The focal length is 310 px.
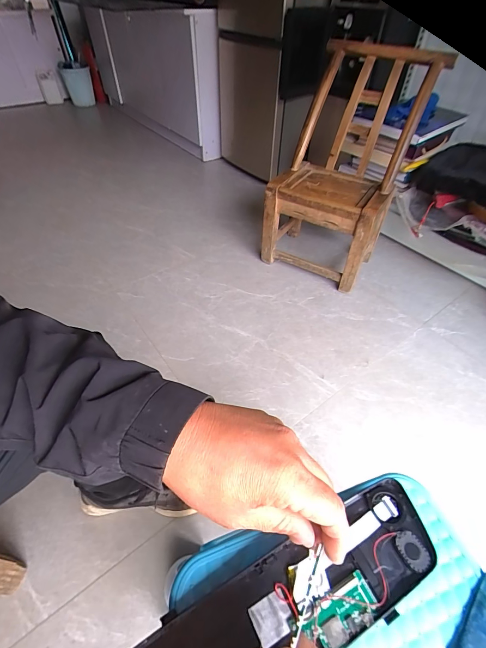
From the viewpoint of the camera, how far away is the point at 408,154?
107.1 centimetres

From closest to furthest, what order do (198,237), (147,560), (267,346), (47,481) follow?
1. (147,560)
2. (47,481)
3. (267,346)
4. (198,237)

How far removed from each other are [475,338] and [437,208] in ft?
1.51

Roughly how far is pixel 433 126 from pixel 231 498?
1450 millimetres

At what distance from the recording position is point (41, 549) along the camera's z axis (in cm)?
65.9

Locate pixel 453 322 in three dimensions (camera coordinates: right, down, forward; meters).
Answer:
(0.712, -0.006, 1.064)

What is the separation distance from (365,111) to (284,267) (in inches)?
24.53

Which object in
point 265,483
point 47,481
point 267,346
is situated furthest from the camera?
point 267,346

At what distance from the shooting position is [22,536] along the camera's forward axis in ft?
2.21

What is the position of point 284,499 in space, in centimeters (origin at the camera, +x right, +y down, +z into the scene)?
(2.5, 10.7, 19.1)

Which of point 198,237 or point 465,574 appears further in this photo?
point 198,237

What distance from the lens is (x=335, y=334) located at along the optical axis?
3.395 feet

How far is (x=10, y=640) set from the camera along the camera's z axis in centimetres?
56.6

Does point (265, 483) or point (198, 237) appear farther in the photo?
point (198, 237)

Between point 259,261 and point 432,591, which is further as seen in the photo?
point 259,261

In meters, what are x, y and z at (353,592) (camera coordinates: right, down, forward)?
(0.087, 0.212, 0.247)

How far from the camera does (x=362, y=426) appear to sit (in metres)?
0.83

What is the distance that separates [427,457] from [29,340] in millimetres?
879

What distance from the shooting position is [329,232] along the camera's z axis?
1.36 meters

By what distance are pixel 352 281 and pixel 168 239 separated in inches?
33.93

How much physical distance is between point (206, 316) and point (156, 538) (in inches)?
25.75

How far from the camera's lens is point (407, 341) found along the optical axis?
1015mm

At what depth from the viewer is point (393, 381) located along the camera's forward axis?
0.92 meters
